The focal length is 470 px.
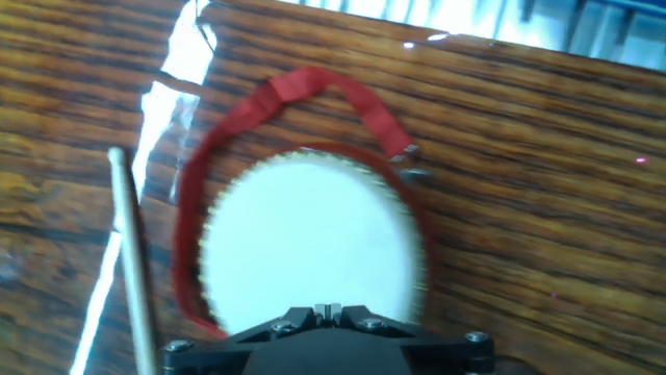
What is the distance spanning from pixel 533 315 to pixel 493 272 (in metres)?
0.05

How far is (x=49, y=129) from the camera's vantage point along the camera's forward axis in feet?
1.63

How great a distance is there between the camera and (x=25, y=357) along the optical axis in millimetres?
504

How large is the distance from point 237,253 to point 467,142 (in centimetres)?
22.4

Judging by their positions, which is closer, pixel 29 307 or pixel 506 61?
pixel 506 61

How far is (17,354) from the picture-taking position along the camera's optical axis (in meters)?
0.51

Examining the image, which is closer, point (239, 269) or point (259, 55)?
point (239, 269)

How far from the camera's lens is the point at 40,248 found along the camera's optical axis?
1.639 feet

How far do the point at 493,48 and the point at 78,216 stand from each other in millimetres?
442

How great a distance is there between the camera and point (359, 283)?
322 mm

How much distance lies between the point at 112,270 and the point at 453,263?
1.117 ft

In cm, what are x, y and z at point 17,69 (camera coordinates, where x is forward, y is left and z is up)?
(50.4, 34.1, 12.2)

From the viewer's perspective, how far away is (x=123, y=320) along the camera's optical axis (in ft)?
1.58

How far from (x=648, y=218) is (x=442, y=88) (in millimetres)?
205

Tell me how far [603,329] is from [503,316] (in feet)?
0.27

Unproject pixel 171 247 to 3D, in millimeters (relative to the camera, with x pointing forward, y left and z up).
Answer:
(474, 166, -65)

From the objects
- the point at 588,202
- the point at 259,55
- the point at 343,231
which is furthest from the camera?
the point at 259,55

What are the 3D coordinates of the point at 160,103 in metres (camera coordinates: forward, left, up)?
(0.475, 0.176, 0.080)

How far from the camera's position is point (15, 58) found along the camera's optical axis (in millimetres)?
504

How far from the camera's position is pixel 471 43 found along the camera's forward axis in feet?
1.39

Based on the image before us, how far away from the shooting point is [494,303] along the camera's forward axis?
0.42 m

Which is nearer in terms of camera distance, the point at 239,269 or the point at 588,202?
the point at 239,269

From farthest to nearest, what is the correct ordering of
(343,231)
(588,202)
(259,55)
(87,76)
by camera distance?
(87,76)
(259,55)
(588,202)
(343,231)
